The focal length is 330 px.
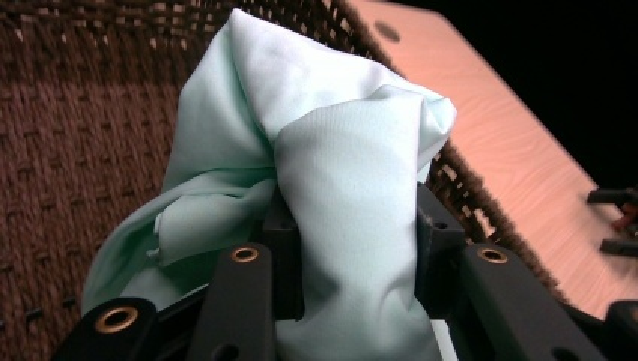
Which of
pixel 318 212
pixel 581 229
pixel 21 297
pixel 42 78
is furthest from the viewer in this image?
pixel 581 229

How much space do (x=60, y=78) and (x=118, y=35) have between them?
0.059m

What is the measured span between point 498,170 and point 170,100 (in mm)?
390

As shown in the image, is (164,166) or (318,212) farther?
(164,166)

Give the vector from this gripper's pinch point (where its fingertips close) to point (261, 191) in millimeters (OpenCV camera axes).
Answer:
(-22, 8, -11)

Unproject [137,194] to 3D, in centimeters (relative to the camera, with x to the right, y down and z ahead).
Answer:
(-10.7, 0.8, 19.2)

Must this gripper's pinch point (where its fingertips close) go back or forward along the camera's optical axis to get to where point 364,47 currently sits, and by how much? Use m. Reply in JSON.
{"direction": "forward", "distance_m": 0.068}

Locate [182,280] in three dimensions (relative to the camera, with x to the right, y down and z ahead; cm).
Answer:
(-4.3, 3.1, 10.2)

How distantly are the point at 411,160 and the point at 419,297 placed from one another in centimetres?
3.3

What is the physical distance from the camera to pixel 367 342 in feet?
0.229

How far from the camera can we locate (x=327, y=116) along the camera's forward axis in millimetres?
81

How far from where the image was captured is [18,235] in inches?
6.13

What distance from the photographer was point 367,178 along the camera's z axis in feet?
0.259

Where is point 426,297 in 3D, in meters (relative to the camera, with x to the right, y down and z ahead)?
(0.026, 0.028, 0.077)

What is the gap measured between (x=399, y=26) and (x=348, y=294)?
563 millimetres

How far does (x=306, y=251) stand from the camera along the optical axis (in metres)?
0.077

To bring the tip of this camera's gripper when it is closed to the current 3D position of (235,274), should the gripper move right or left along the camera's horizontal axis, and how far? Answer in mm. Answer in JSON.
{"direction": "left", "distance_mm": 21}

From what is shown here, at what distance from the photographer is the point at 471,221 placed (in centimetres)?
15.4

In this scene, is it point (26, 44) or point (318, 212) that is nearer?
point (318, 212)

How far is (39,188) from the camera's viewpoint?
17.0 centimetres

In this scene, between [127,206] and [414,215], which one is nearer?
[414,215]

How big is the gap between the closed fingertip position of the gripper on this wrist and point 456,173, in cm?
7.6

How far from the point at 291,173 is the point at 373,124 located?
0.024 meters

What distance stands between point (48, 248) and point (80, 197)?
0.030 meters

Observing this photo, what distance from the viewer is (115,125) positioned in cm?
20.7

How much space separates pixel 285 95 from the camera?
90 millimetres

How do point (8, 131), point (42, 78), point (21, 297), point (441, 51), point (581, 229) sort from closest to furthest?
point (21, 297) → point (8, 131) → point (42, 78) → point (581, 229) → point (441, 51)
